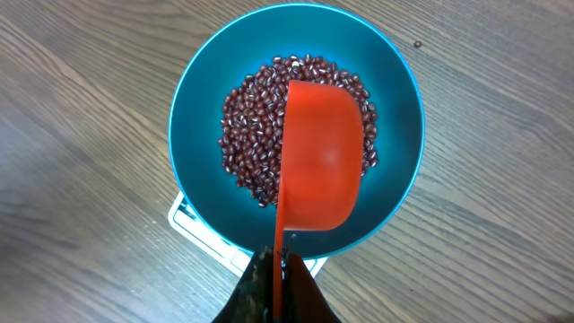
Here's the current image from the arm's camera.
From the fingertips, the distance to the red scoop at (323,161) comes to 3.7 cm.
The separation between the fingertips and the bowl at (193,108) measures 15.7 cm.
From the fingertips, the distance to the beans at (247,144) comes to 15.3 cm.
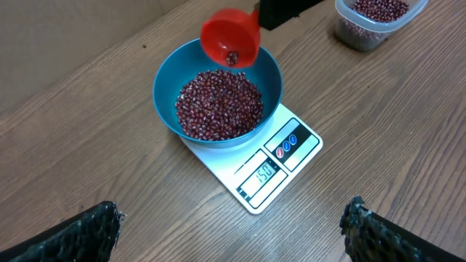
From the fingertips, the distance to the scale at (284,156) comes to 25.8 cm.
